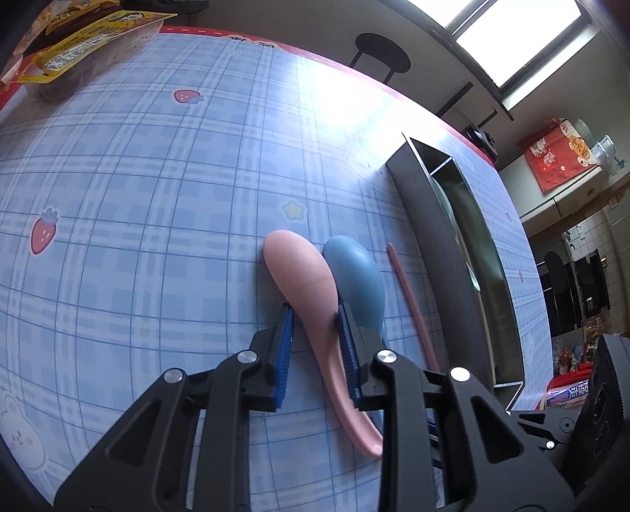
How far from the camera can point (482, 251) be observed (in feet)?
0.710

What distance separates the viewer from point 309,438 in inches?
4.14

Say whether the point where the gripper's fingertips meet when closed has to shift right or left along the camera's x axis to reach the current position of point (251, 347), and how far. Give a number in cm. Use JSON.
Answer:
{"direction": "left", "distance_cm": 2.4}

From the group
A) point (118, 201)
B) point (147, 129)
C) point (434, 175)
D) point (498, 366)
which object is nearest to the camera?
point (118, 201)

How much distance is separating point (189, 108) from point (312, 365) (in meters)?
0.210

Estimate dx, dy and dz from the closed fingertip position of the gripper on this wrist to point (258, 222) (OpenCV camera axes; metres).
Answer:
(-0.034, -0.053, 0.014)

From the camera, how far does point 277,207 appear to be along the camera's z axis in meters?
0.154

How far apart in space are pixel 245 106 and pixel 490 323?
0.327 meters

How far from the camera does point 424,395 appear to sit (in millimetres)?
63

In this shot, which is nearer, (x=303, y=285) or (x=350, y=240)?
(x=303, y=285)

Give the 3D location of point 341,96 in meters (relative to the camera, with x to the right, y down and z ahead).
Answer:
(0.035, -0.201, 0.264)

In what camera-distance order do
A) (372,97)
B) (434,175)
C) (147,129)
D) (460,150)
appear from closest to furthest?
1. (147,129)
2. (434,175)
3. (372,97)
4. (460,150)

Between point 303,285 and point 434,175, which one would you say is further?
point 434,175

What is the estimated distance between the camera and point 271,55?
24.6 centimetres

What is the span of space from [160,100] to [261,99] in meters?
0.097

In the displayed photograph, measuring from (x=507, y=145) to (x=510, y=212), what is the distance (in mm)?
1582

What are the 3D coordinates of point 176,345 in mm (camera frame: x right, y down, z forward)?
(-67, 45, 98)

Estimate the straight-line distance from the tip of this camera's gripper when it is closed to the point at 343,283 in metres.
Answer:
0.025

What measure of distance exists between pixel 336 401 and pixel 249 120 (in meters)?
0.211

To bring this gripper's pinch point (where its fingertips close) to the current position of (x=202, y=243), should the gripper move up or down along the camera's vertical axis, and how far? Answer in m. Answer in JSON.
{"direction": "up", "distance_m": 0.040}

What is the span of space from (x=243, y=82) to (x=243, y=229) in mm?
173

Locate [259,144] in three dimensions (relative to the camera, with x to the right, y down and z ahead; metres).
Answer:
(-0.042, -0.083, 0.170)

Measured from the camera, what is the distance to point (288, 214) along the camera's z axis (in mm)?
157

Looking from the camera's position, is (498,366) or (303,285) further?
(498,366)

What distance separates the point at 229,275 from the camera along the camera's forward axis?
0.408ft

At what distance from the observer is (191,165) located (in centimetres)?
13.8

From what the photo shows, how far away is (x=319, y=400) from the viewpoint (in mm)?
117
